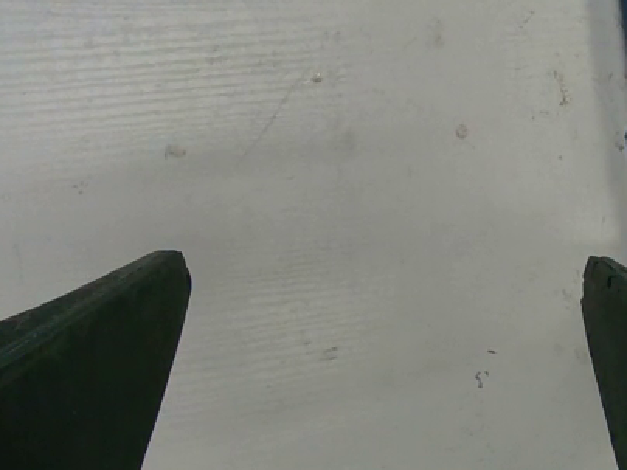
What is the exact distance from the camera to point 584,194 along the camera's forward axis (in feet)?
1.139

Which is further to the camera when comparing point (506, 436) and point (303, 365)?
point (506, 436)

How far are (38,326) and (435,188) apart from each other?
0.818ft

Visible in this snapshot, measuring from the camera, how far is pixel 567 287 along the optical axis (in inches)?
13.92

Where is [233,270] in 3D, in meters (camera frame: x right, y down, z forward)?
(-0.035, 0.016, 0.318)

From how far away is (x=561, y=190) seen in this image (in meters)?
0.344

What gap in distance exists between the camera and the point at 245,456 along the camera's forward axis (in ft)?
1.093

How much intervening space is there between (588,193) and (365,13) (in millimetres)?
154

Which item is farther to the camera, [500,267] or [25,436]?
[500,267]

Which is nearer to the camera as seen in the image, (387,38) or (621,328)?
(621,328)

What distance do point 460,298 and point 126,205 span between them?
0.547 ft

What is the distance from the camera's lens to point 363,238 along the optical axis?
32.7cm

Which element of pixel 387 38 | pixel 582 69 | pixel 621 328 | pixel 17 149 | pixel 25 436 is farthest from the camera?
pixel 582 69

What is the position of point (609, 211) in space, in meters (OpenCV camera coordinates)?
(0.163, -0.012, 0.352)

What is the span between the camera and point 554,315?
355mm

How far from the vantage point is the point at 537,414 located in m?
0.362

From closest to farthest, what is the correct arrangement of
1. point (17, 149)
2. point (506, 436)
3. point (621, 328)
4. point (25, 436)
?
point (25, 436)
point (621, 328)
point (17, 149)
point (506, 436)

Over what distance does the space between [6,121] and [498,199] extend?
227mm

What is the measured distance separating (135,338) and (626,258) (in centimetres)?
30.9

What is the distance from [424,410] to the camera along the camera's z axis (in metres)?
0.348

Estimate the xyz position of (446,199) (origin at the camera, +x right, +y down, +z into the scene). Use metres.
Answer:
(0.067, -0.018, 0.332)

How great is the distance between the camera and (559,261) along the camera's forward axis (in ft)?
1.150

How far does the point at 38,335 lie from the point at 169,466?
0.803 feet
